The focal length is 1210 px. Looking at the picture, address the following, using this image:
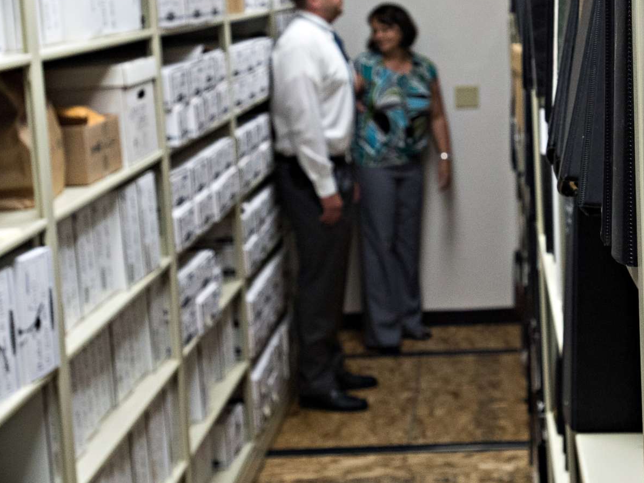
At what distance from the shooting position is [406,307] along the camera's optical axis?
19.7 feet

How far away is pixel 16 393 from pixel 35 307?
17 centimetres

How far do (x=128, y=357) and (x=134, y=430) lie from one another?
0.61ft

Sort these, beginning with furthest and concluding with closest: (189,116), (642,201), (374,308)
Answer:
(374,308)
(189,116)
(642,201)

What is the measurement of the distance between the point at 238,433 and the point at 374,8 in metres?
2.33

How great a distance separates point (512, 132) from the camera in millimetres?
4659

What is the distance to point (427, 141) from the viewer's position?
5921mm

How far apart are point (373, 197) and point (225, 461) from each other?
6.41 ft

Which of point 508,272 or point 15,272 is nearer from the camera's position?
point 15,272

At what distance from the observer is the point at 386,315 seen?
5851mm

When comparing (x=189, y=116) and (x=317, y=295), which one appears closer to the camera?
(x=189, y=116)

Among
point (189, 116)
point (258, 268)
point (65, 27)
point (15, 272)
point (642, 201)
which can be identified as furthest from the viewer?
point (258, 268)

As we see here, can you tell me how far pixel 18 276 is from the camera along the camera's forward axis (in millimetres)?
2346

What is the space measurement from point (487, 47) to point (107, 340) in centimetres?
341

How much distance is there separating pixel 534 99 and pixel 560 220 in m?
0.82

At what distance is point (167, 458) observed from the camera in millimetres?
3461

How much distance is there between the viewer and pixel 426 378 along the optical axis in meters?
5.36

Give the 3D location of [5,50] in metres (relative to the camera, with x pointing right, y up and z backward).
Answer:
(-0.60, 0.36, -2.42)

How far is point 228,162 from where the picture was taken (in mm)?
4127

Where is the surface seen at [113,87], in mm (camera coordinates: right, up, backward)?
(-498, 371, -3032)

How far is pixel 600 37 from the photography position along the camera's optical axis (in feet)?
3.19

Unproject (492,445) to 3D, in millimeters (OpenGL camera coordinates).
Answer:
(636, -762, -4482)

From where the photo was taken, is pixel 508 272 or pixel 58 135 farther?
pixel 508 272
